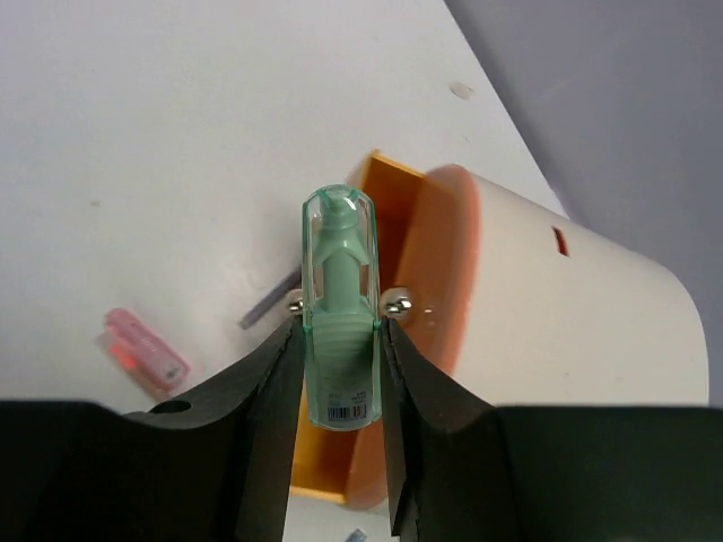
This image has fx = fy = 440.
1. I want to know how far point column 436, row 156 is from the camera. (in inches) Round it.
21 inches
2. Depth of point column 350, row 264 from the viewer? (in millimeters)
135 millimeters
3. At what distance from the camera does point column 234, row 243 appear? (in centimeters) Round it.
43 centimeters
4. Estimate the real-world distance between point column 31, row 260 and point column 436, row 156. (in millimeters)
424 millimeters
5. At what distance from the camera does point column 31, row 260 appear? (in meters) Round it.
0.37 meters
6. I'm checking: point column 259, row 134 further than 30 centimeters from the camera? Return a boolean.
true
